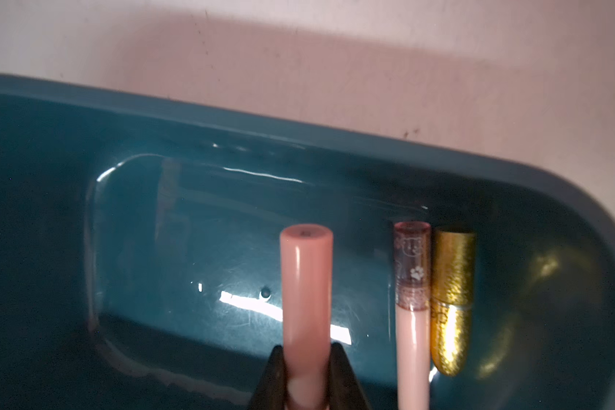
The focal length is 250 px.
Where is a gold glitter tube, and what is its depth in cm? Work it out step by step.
Location: (453, 303)
Opposite edges: (448, 375), (455, 232)
Size in the image = √((455 − 448)² + (375 − 232)²) = 143 px
Physical size ≈ 7.3 cm
Depth = focal length × physical size ÷ size in the image = 250 × 7.3 ÷ 143 = 12.8 cm
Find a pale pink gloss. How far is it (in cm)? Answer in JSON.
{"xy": [413, 332], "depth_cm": 13.2}
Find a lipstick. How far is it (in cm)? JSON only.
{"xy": [306, 288], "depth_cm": 7.8}
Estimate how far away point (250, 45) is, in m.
0.130
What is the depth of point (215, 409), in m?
0.158
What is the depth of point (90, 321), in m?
0.159
